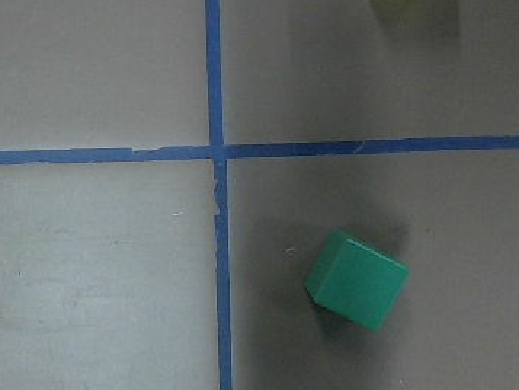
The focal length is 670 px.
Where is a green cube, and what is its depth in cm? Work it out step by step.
Location: (352, 280)
Opposite edges: (317, 262), (395, 301)
Apparent span = √((395 - 317)² + (301 - 262)²) = 87 px
True span ≈ 5.9 cm
Distance = focal length · true span / apparent span = 670 · 5.9 / 87 = 45.4 cm
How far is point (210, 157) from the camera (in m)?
0.49
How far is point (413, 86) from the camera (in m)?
0.49
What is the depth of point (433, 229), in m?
0.50
